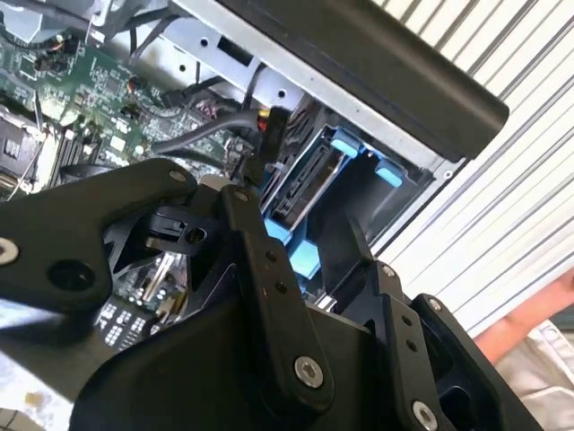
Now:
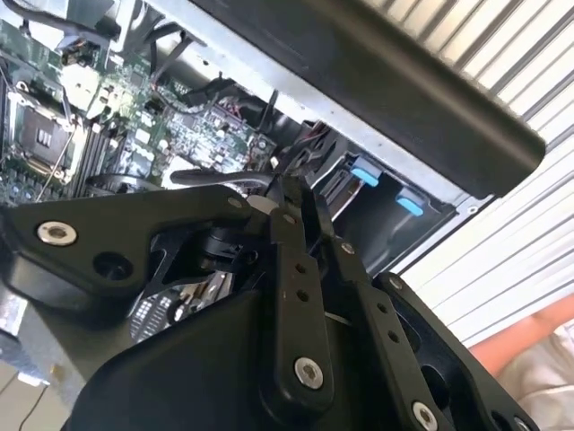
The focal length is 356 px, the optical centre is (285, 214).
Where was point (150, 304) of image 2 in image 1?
[122, 327]
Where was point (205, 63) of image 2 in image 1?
[182, 68]
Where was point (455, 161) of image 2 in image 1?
[428, 124]
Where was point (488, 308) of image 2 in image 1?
[467, 309]
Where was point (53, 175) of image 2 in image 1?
[19, 188]
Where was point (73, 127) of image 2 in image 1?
[44, 136]
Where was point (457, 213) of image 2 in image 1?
[434, 178]
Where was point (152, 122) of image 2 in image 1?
[128, 129]
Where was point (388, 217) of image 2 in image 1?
[367, 204]
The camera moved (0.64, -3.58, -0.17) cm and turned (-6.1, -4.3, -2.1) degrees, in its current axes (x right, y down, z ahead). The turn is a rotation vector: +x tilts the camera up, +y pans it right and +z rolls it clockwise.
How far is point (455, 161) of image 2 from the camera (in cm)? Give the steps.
Same point in image 1: (428, 124)
Lens distortion: small
Without the rotation = (428, 124) rotated by (6.1, 4.3, 2.1) degrees = (470, 85)
Disparity in y = 85 − 161 = -76 px
Pixels from centre = 85 − 214 = -129 px
Depth = (focal length × move down − pixels from centre × move ahead) ÷ disparity = (356 × (-3.58) − (-129) × (-0.17)) ÷ (-76) = (-1274.48 − 21.93) ÷ (-76) = -1296.41 ÷ (-76) = 17.1 cm
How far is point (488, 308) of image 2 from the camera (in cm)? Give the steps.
Same point in image 1: (467, 309)
Lens distortion: small
Without the rotation = (467, 309) rotated by (6.1, 4.3, 2.1) degrees = (494, 280)
Disparity in y = 280 − 308 = -28 px
Pixels from centre = 280 − 214 = 66 px
Depth = (focal length × move down − pixels from centre × move ahead) ÷ disparity = (356 × (-3.58) − 66 × (-0.17)) ÷ (-28) = (-1274.48 − (-11.22)) ÷ (-28) = -1263.26 ÷ (-28) = 45.1 cm
